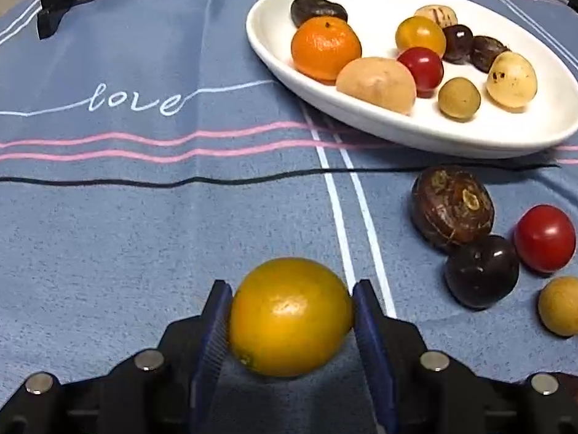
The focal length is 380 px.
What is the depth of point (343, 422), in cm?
11.0
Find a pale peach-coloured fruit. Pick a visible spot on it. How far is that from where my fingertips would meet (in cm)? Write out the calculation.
Where the fingertips would meet: at (288, 290), depth ≈ 13.1 cm
Pale peach-coloured fruit: at (377, 85), depth ≈ 18.7 cm
Ahead = object depth - fingertip depth = 18.7 - 13.1 = 5.6 cm
Right of the fingertips ≈ 4.6 cm
Down from the fingertips ≈ -9.0 cm
Straight-line distance = √(ahead² + right² + down²) = √(5.6² + 4.6² + (-9.0)²) = 11.6 cm
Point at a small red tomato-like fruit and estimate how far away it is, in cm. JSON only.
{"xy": [421, 70], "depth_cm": 21.6}
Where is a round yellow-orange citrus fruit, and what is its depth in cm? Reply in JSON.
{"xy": [289, 325], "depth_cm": 10.0}
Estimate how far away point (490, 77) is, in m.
0.228
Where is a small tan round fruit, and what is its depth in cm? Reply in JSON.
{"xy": [566, 307], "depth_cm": 12.0}
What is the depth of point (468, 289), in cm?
13.5
